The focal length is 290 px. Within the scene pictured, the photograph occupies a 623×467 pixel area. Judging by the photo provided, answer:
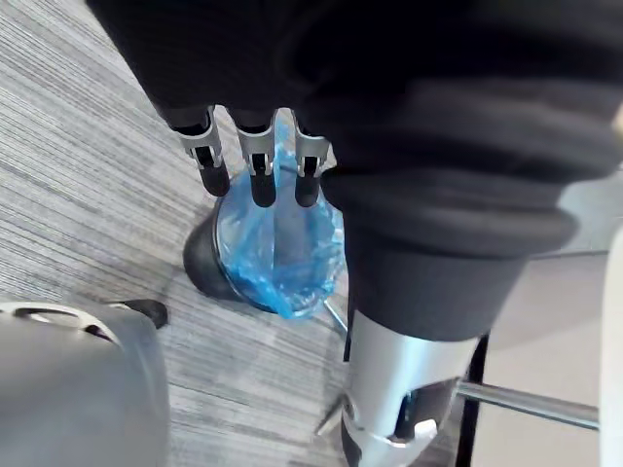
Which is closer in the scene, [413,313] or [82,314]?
[413,313]

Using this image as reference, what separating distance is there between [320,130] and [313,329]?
2.295 ft

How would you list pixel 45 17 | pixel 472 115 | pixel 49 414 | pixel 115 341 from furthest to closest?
pixel 45 17, pixel 115 341, pixel 49 414, pixel 472 115

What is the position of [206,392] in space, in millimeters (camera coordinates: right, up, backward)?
(-218, -290, -573)

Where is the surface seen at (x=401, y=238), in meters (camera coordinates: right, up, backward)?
(0.017, 0.001, -0.060)

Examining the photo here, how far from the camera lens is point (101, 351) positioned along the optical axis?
0.18 metres

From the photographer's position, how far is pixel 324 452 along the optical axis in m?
0.71

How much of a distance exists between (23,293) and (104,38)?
18.39 inches

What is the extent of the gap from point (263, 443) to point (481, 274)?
28.38 inches

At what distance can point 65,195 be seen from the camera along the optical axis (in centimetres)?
48.1

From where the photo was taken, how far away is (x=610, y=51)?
3.6 cm

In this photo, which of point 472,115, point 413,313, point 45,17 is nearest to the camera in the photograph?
point 472,115

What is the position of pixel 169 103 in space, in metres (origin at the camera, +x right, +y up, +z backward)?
(-0.042, 0.040, -0.084)

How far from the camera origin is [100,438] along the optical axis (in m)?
0.15

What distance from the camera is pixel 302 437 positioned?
0.68 meters

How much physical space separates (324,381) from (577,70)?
2.550 feet

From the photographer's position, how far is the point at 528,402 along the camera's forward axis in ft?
1.62

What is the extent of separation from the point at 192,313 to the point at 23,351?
17.92 inches

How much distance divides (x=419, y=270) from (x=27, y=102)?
2.220ft

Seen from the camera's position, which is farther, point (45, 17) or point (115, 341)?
point (45, 17)

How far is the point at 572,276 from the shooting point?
3.181 feet

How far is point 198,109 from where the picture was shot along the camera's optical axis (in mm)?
97

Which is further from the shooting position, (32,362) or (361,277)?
(32,362)
